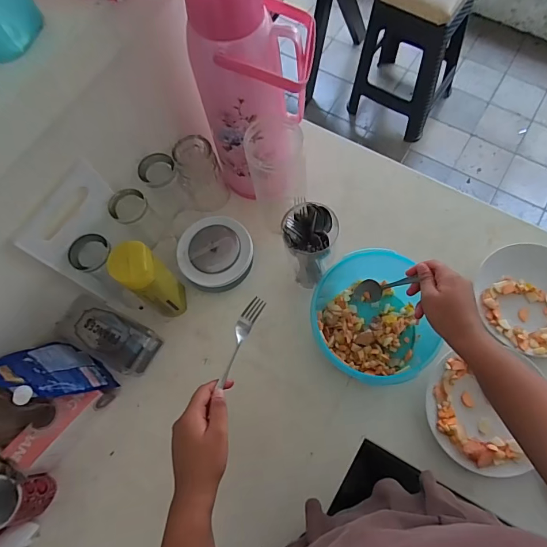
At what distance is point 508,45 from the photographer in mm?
1803

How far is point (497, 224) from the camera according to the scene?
71.6cm

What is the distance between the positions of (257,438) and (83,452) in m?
0.279

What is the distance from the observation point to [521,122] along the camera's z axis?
165.7 centimetres

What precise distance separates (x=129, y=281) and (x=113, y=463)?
12.11 inches

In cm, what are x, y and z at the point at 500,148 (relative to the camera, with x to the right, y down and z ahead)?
(97.1, -52.8, 162.6)

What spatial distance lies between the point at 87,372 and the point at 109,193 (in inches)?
10.98

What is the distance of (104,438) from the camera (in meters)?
0.641

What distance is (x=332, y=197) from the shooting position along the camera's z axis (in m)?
0.778

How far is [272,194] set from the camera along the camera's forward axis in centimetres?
70.5

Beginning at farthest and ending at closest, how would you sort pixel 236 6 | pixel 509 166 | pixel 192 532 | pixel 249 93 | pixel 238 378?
1. pixel 509 166
2. pixel 238 378
3. pixel 249 93
4. pixel 236 6
5. pixel 192 532

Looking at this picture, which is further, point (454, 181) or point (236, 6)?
point (454, 181)

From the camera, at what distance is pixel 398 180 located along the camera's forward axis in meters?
0.761

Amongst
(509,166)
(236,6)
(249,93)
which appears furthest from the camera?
(509,166)

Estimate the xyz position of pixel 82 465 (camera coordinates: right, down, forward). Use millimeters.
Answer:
(-302, 308, 630)

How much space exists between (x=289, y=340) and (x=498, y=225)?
0.451 m

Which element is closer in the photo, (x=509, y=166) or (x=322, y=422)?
(x=322, y=422)

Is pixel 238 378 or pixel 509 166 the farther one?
pixel 509 166

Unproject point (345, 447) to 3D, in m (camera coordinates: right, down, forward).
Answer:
(0.117, 0.279, 0.596)

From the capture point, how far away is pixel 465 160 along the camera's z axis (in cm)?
162.4

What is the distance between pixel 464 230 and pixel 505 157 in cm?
116.3

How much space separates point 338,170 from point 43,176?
0.494 m

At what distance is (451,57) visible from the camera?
1.567 metres
